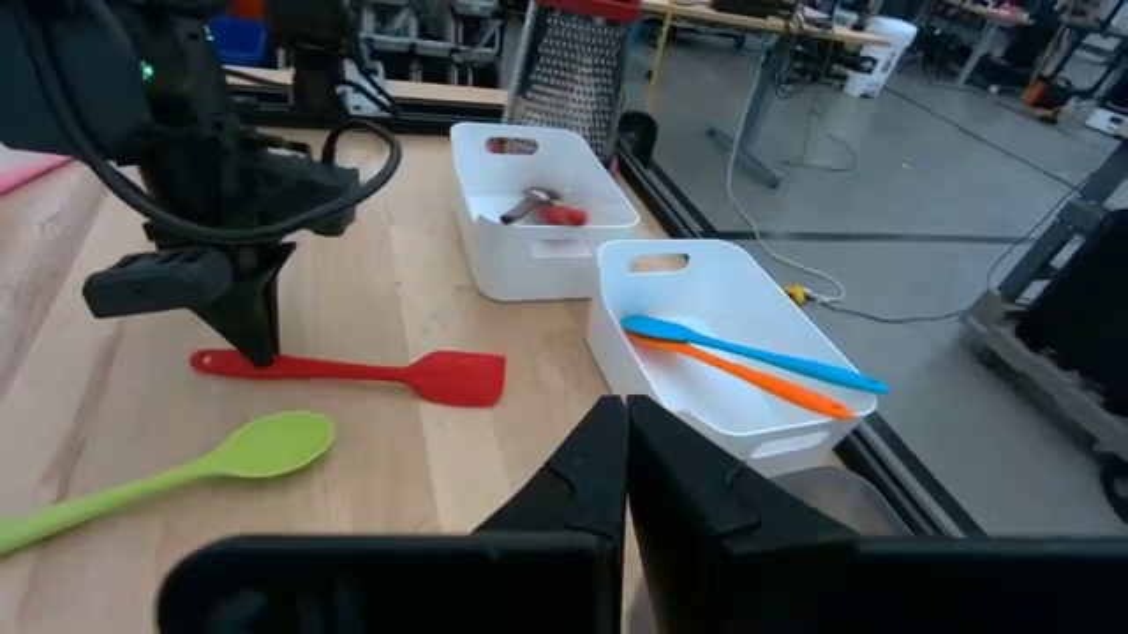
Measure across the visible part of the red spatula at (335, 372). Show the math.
True size ≈ 21.0 cm
Endpoints: (190, 365), (505, 381)
Size in the image = √((505 − 190)² + (381 − 365)²) = 315 px
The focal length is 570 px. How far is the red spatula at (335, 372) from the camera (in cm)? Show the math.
Depth = focal length × true size / size in the image = 570 × 21.0 / 315 = 38.0 cm
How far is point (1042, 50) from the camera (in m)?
4.70
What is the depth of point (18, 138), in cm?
22.8
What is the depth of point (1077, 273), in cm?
183.7
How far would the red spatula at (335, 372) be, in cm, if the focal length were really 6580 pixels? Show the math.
Depth = focal length × true size / size in the image = 6580 × 21.0 / 315 = 438.7 cm
